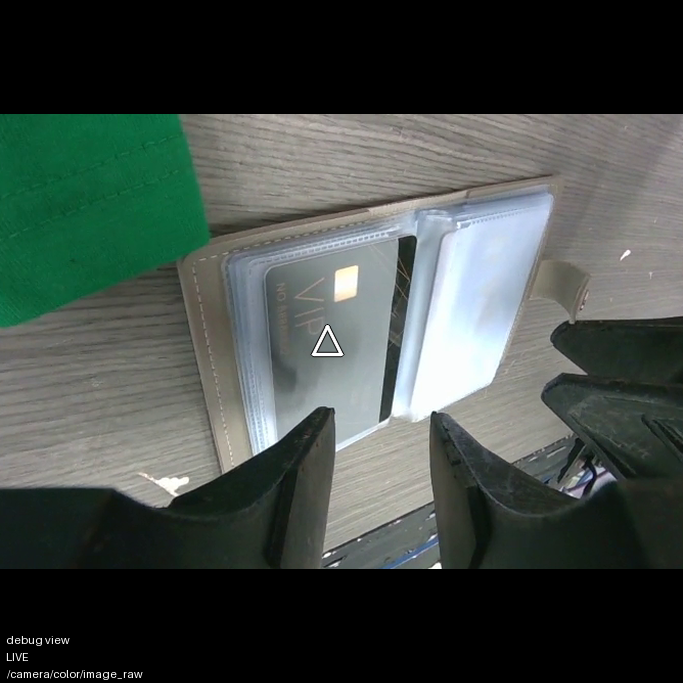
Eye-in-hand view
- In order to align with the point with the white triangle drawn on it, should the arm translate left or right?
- left
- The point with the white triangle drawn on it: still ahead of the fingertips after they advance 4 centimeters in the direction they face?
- no
